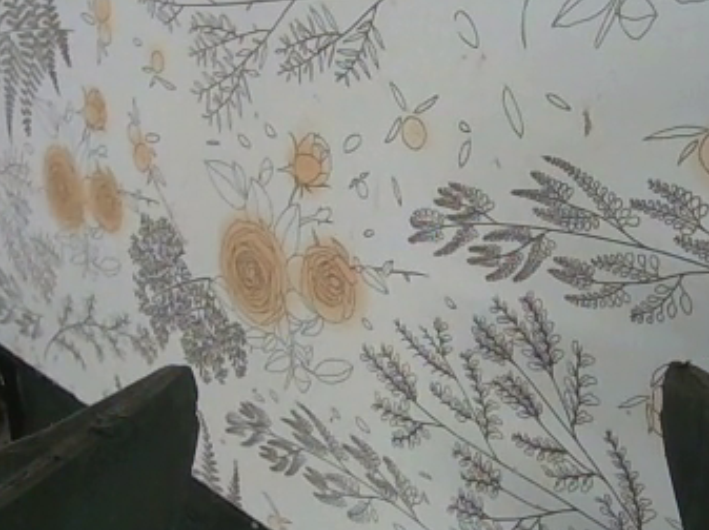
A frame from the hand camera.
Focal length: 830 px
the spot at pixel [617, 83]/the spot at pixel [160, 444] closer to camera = The spot at pixel [160, 444]
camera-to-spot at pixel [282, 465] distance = 32 cm
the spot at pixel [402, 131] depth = 23 cm
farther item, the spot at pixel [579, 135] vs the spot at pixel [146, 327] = The spot at pixel [146, 327]
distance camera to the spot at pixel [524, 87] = 20 cm
